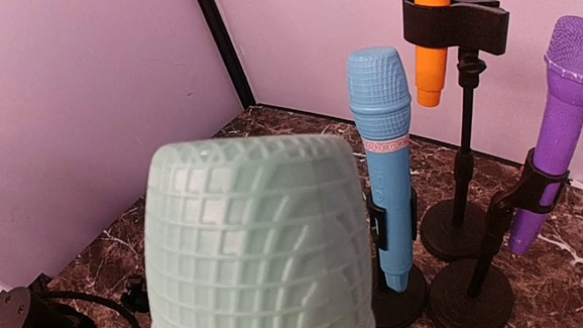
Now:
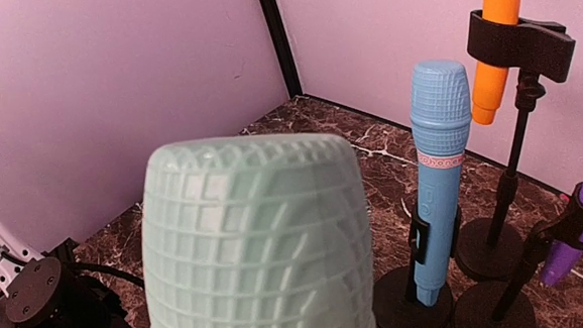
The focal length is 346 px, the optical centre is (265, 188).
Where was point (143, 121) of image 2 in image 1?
[102, 148]
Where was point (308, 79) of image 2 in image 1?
[259, 89]
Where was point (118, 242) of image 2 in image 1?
[90, 271]
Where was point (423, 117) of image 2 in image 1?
[362, 104]
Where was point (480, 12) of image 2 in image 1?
out of view
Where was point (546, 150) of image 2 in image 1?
[501, 126]
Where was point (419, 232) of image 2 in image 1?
[376, 219]
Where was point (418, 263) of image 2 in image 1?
[381, 250]
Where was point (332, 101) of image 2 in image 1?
[285, 107]
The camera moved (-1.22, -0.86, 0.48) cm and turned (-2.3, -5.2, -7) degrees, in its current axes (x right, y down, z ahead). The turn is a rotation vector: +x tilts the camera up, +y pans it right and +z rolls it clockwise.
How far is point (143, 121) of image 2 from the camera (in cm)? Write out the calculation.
In image 1: (102, 148)
Lens distortion: too large to triangulate
Depth by eye ≈ 75.2 cm
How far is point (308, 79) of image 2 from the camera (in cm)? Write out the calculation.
In image 1: (259, 89)
Lens distortion: small
With the camera's turn undone = (259, 89) rotated by (2.3, 5.2, 7) degrees = (304, 75)
Parallax in x = 304 - 308 = -4 px, too small to triangulate
Depth by eye ≈ 90.3 cm
